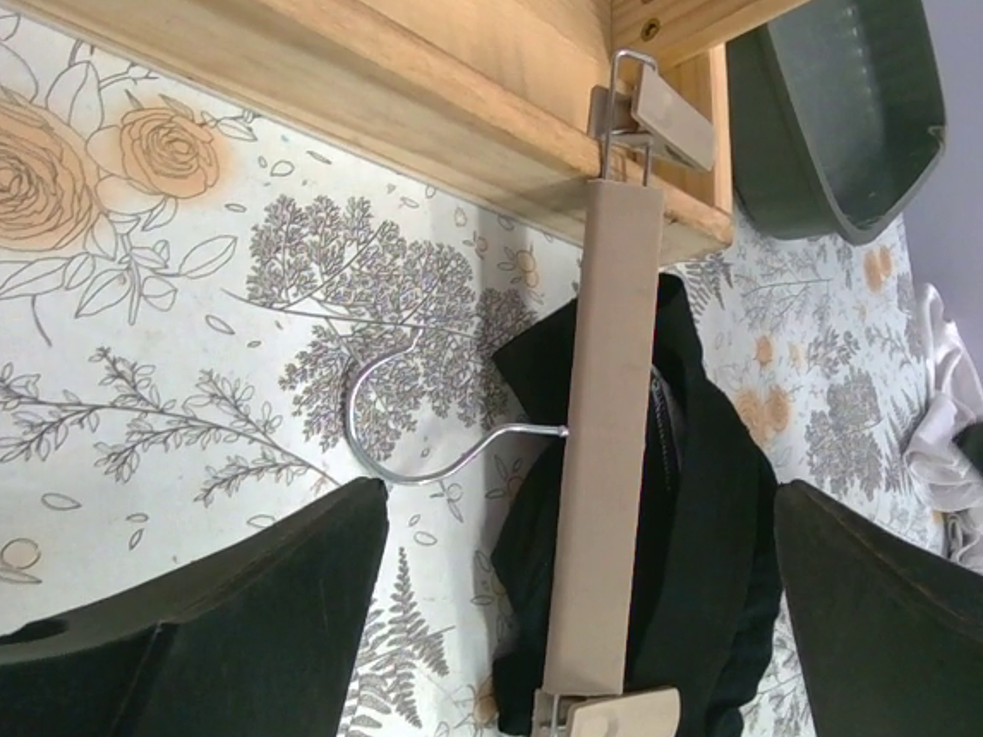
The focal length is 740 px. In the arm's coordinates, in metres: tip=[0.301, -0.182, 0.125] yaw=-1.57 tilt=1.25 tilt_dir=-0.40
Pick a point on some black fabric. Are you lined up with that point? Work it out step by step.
Black fabric: pixel (707, 575)
Going straight down, the gripper lands at: (287, 508)
Error right in the picture ≈ 0.145 m
Error up in the picture ≈ -0.022 m
Picture right, in the arm's axes = (cos(yaw), sin(yaw)) = (cos(-1.57), sin(-1.57)) = (0.001, -1.000)
Picture up, in the arm's axes = (-sin(yaw), cos(yaw)) = (1.000, 0.001)
Move = error right · picture right + error up · picture up = 0.145 · (0.001, -1.000) + (-0.022) · (1.000, 0.001) = (-0.022, -0.145) m
Target = tip + move = (0.301, -0.182) + (-0.022, -0.145) = (0.279, -0.327) m
Distance to move = √((-0.022)² + (-0.145)²) = 0.147 m
Lined up (within 0.02 m)? 0.147 ≥ 0.02, so no
